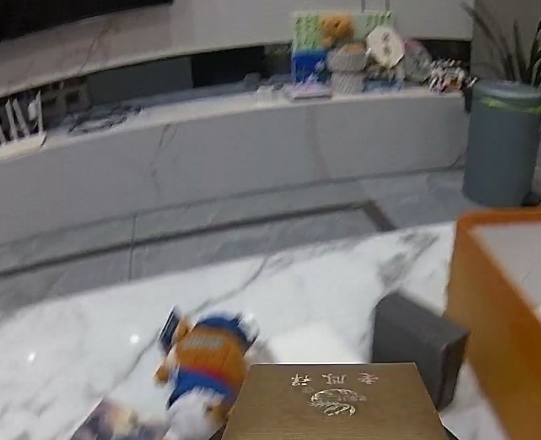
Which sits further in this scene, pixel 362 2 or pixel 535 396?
pixel 362 2

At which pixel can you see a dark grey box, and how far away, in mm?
(420, 336), 323 mm

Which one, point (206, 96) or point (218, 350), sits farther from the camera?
point (206, 96)

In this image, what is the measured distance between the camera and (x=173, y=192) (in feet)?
5.246

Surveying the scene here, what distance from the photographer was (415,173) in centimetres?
167.4

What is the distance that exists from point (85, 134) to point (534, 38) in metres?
1.618

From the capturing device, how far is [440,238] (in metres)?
0.571

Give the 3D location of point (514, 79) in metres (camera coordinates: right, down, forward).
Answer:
(0.892, -0.571, 1.689)

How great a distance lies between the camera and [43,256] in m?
1.432

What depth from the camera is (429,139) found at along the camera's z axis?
1.594 meters

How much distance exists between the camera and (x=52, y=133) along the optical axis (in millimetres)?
1589

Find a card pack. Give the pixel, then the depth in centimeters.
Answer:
(115, 433), 33.1 centimeters

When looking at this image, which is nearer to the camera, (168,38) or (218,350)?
(218,350)

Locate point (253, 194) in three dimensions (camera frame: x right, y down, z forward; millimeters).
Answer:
(-55, -82, 1618)

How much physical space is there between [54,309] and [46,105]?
54.24 inches

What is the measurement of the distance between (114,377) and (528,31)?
1848mm

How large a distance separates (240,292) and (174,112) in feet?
3.865

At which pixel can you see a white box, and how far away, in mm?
(317, 347), 393 mm

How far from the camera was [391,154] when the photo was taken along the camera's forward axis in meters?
1.608

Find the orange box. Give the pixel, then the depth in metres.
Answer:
[525, 329], 0.281 metres

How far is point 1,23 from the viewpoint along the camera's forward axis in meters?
1.438
